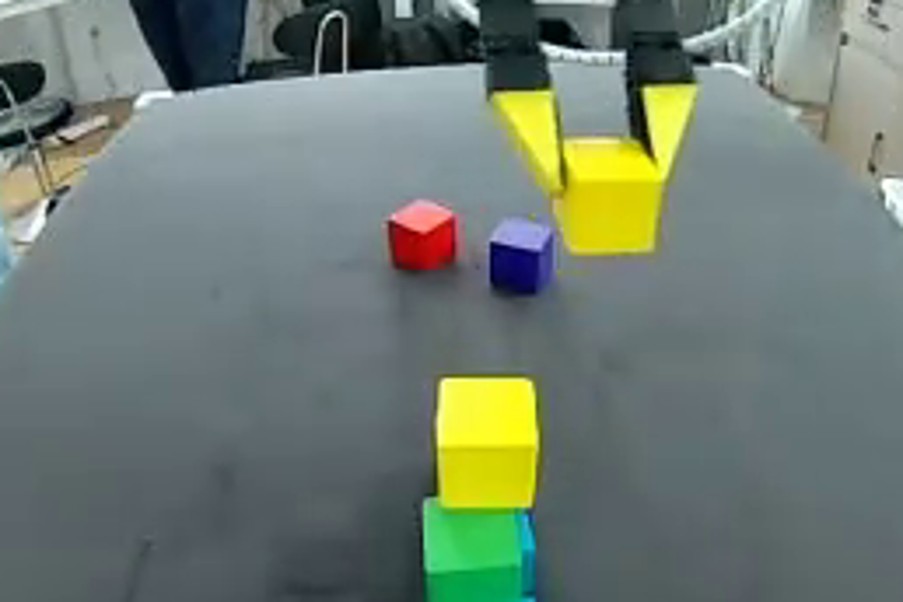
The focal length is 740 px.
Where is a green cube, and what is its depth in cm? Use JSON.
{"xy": [474, 547], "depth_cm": 23.0}
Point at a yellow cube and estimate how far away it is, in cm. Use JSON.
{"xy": [488, 414], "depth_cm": 23.2}
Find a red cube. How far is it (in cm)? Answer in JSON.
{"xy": [425, 232], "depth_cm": 43.1}
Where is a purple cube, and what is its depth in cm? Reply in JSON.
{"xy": [519, 243], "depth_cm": 41.1}
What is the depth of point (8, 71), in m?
1.773
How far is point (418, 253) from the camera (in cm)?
44.3
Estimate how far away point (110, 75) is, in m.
3.036
